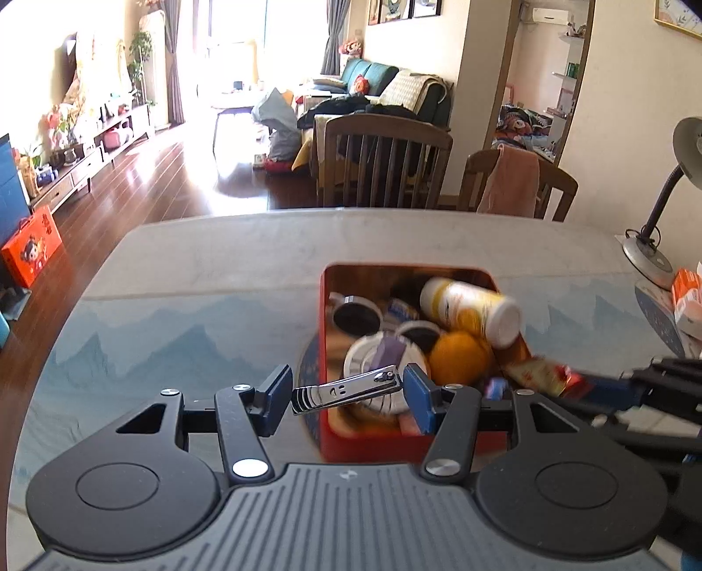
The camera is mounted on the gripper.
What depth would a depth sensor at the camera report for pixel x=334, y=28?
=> 333.7 cm.
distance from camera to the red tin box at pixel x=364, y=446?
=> 20.2 cm.
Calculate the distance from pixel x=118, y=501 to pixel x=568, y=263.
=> 62.4 cm.
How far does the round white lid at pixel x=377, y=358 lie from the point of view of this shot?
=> 25.1 cm.
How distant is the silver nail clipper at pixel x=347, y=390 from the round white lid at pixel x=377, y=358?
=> 10.9 cm.
